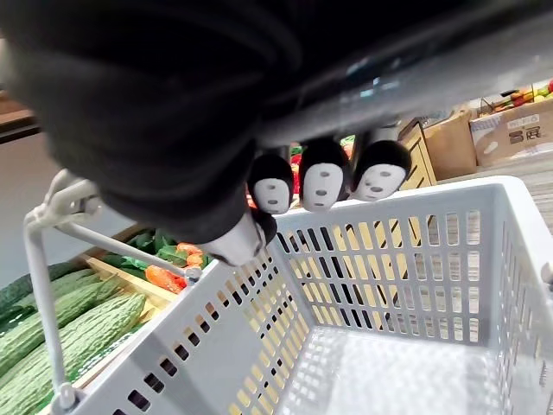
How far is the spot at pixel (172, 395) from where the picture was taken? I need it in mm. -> Maybe 218 mm.
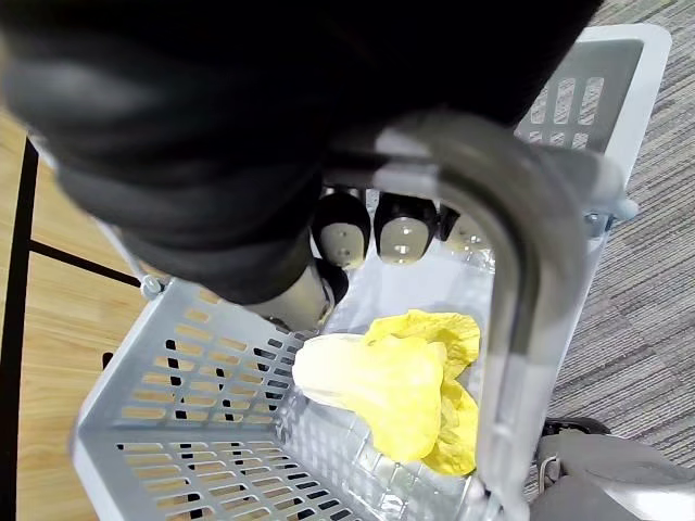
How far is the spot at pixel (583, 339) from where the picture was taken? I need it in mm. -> Maybe 508 mm.
